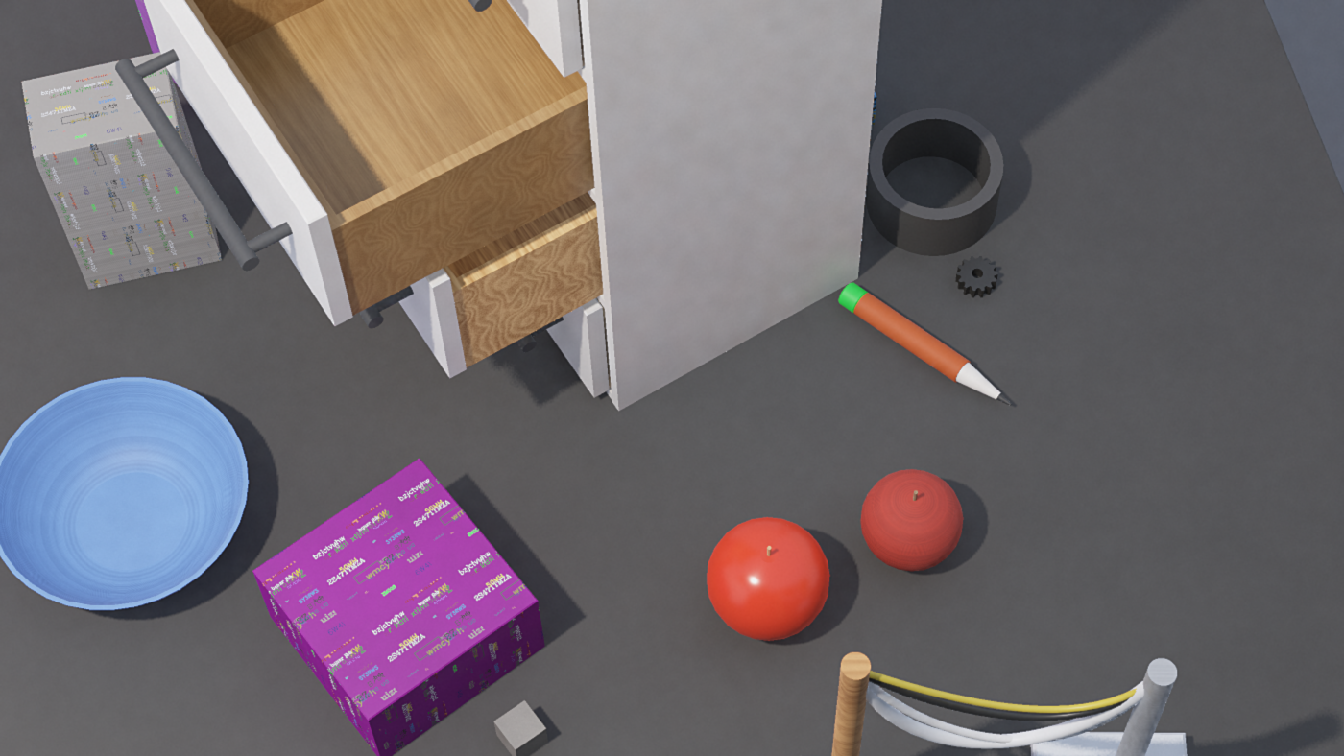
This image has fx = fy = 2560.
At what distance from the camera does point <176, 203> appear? 1.75m
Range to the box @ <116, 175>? 1.71m
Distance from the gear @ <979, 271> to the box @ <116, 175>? 0.60m
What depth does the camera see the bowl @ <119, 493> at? 1.73m
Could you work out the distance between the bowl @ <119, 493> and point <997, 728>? 0.61m
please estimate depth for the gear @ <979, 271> 1.80m
